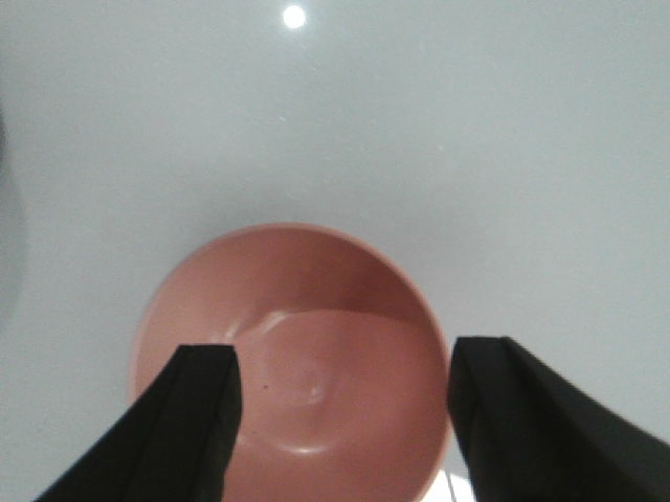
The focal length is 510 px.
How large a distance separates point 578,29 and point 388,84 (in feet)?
0.337

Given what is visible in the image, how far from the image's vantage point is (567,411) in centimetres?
7.7

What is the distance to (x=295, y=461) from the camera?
0.791 ft

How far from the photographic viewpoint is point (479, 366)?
97 millimetres

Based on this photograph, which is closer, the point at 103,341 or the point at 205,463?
the point at 205,463

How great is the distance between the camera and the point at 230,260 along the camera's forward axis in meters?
0.232

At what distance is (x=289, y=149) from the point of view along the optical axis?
278mm

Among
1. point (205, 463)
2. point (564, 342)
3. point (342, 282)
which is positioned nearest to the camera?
point (205, 463)

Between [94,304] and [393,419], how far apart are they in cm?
17.0

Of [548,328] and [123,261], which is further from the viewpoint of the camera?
[123,261]

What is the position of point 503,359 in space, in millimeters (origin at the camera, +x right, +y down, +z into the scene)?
(33, 23, 98)

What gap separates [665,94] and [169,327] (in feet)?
0.901

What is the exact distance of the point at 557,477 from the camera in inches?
2.91

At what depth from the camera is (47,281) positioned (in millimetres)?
283

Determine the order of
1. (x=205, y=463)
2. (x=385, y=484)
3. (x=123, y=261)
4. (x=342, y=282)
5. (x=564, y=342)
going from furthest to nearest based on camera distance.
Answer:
(x=123, y=261), (x=564, y=342), (x=342, y=282), (x=385, y=484), (x=205, y=463)

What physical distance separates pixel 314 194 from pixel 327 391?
10.1 centimetres

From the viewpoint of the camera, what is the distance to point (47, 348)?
27.9cm

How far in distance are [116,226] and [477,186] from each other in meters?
0.195

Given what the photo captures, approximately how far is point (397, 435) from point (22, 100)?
27.1 cm

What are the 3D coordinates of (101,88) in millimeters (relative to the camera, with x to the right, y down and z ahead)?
(-130, -85, 292)

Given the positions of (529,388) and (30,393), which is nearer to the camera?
(529,388)

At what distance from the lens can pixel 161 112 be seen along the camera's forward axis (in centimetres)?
28.8

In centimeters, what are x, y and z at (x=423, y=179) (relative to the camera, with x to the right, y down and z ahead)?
(4.8, -3.1, 26.9)
